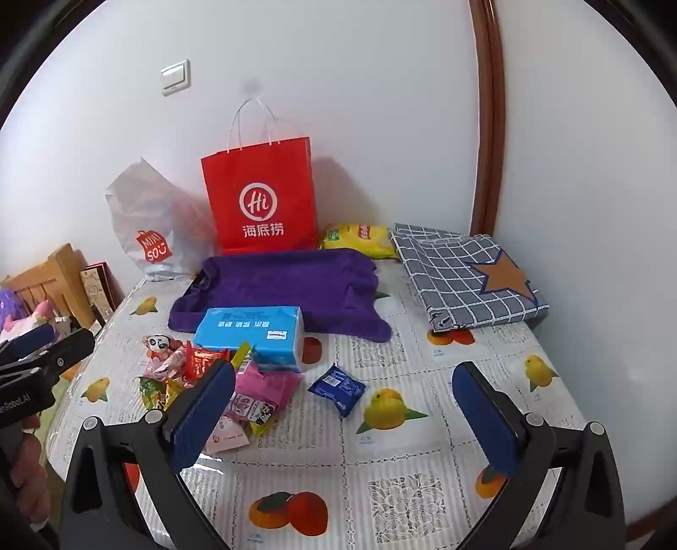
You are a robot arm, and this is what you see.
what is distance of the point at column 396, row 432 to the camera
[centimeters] From where the picture was taken, the point at column 396, row 432 is about 26.4 cm away.
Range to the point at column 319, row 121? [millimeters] From the lens, the point at column 319, row 121 is about 519 mm away.
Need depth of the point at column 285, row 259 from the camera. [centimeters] Seen from the camera, the point at column 285, row 259 lies at a depth of 55.9 cm.
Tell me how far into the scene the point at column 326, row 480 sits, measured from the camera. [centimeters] The camera is separated from the point at column 326, row 480 by 22.0 cm.
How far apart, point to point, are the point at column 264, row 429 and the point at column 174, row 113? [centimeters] In the real scene, the point at column 264, row 429 and the point at column 174, row 113 are separated by 72.8 cm, point to point.
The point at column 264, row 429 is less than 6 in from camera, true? no
